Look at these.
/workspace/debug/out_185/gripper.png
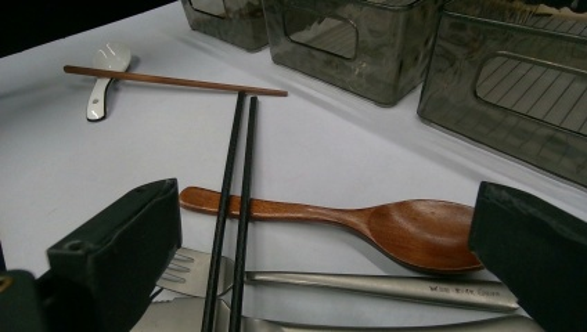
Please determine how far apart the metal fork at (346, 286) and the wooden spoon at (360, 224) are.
3.2 cm.
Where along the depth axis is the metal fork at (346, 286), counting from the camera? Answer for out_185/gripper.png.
14.1 cm.
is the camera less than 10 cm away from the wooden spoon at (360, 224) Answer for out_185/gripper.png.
No.
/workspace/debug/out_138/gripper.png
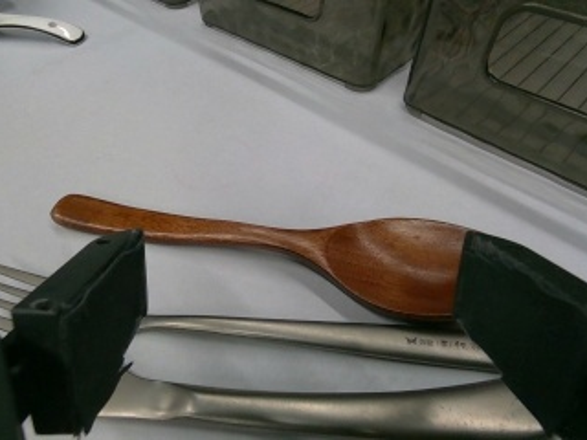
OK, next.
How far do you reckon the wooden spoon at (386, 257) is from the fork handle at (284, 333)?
4.4 cm.
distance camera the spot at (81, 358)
6.0 cm.
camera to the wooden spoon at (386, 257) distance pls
14.4 cm.
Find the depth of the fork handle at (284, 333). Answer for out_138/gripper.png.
13.2 cm.
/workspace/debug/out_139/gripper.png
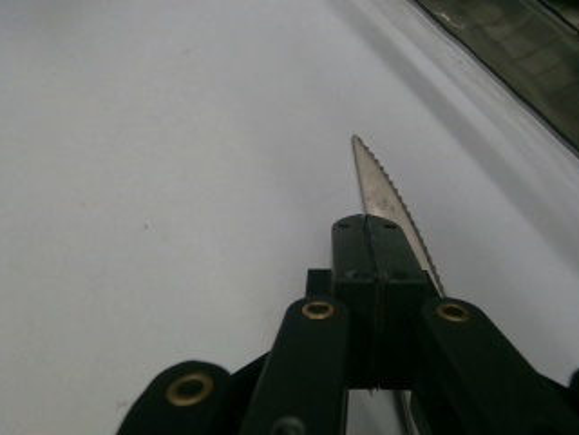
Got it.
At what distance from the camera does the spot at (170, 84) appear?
14.8 cm.
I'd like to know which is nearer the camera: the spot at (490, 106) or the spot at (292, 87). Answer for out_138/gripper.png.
The spot at (490, 106).
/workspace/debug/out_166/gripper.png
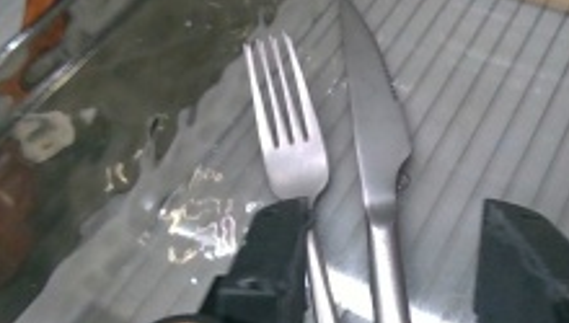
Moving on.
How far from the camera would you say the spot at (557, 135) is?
20.8 cm.
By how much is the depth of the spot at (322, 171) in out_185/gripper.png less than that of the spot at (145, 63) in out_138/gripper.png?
5.3 cm.
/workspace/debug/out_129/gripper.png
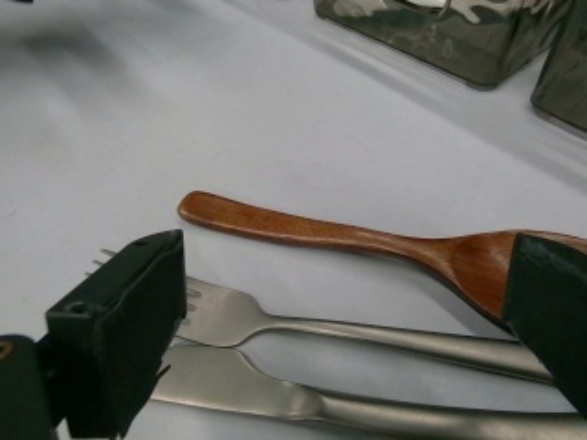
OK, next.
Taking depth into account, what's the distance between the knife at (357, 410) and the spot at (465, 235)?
7.4 cm.
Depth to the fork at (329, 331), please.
14.0 cm.
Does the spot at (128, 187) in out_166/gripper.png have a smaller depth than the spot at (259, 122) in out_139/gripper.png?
No.
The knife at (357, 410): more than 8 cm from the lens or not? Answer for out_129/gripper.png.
Yes.
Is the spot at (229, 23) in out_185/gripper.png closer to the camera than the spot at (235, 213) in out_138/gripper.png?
No.
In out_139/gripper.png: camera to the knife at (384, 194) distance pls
11.8 cm.
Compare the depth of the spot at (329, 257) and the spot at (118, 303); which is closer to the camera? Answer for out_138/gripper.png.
The spot at (118, 303).
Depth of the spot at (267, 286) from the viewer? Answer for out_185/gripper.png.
14.9 cm.
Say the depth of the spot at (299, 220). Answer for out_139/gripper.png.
11.9 cm.
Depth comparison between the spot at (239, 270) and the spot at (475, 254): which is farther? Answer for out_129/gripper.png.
The spot at (239, 270).
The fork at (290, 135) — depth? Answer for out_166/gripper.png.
22.1 cm.
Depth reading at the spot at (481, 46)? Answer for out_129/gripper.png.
19.9 cm.
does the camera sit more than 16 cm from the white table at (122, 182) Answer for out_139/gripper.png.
No.
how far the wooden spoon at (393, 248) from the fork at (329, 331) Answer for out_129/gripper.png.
3.9 cm.
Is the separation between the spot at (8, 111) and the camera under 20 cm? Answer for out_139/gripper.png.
Yes.
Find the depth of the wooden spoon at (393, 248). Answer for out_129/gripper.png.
14.8 cm.
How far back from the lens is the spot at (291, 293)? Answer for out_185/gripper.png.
14.5 cm.
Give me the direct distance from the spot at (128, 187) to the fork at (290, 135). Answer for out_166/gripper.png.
6.3 cm.
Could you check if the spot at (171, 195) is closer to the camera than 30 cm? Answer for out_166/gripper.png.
Yes.
